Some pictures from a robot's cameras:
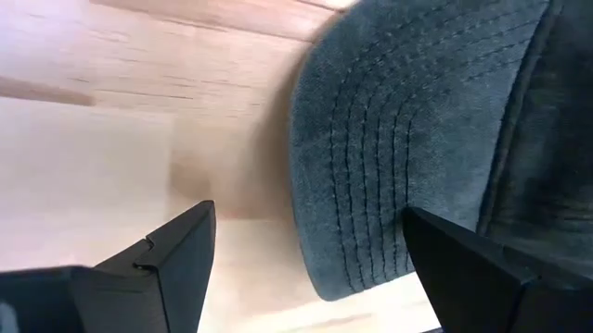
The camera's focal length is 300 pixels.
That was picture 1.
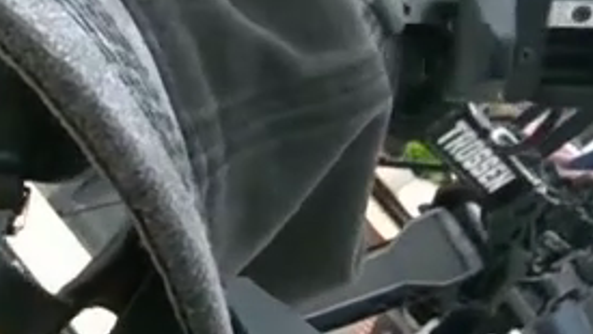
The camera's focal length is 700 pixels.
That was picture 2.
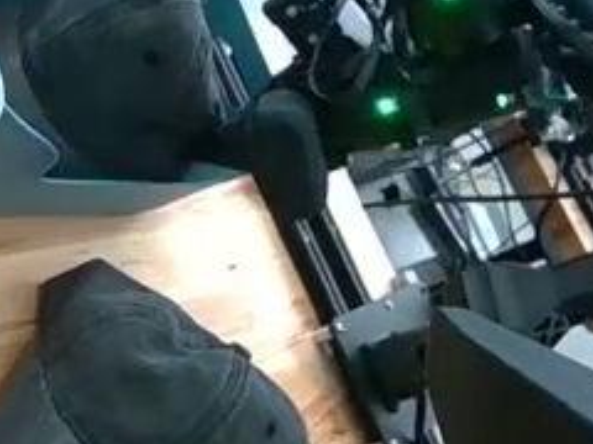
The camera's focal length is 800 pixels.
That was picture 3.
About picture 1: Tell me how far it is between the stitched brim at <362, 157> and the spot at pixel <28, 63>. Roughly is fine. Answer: 4 inches
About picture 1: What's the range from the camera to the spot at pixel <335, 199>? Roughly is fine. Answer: 5 inches
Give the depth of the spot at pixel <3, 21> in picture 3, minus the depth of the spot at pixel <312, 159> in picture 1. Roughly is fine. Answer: 16 inches
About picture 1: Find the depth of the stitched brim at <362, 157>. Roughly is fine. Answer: 5 inches
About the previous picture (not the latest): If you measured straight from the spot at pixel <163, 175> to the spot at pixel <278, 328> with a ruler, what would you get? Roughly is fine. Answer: 1 inch
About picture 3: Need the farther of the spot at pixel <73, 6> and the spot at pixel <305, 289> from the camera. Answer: The spot at pixel <305, 289>
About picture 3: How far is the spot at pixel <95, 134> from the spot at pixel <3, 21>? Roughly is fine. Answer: 4 inches
